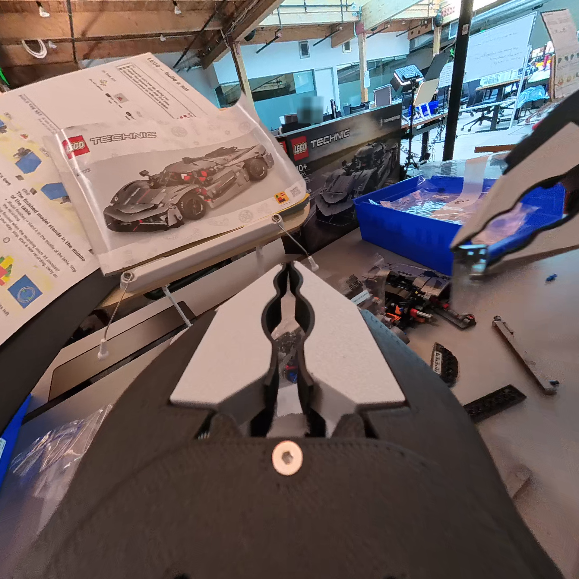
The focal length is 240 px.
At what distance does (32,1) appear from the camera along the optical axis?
3.65 meters

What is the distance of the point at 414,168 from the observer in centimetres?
304.0

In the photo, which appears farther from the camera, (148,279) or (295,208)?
(295,208)

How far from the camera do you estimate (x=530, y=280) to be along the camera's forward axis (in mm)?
376

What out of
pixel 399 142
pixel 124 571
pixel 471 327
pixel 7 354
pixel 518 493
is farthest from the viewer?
pixel 399 142

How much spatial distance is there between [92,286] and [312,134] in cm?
47.9

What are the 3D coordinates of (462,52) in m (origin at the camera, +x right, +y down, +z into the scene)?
(0.801, -1.101, 1.127)

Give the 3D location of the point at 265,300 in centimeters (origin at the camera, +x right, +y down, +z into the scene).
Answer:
(-1.0, 0.5, 10.1)

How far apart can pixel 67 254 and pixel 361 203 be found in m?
0.52

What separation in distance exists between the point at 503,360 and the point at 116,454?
0.37 metres

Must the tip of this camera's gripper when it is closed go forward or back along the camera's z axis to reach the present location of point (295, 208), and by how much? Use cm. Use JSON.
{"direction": "forward", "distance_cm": 20.1}

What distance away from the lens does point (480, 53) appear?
3.93m

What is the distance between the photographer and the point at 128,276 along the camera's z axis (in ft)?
0.89

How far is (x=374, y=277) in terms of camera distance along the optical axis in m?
0.40

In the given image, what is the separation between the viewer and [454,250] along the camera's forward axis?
214 mm

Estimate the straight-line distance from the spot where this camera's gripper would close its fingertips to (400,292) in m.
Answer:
0.26

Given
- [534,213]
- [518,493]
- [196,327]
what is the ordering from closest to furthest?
[196,327] → [518,493] → [534,213]

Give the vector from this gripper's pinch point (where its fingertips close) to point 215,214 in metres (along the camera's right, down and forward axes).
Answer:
(-0.096, -0.081, 0.161)

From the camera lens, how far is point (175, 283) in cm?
124.9

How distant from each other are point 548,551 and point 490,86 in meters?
6.18

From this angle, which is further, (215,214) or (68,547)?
(215,214)

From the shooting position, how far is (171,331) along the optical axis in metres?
0.47

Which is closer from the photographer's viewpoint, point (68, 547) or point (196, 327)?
point (68, 547)

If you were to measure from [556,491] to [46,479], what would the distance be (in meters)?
0.51

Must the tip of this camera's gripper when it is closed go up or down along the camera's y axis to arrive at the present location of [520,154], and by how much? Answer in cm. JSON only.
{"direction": "up", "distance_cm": 8.1}

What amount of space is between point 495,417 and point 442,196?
48.9 centimetres

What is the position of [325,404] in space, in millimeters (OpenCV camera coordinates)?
(10, 33, 69)
